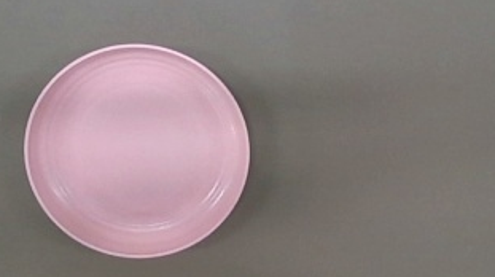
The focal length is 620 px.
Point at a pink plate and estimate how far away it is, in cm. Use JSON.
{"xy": [136, 132], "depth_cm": 56.5}
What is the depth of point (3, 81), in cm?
54.7
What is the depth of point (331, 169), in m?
0.588
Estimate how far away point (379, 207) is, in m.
0.601
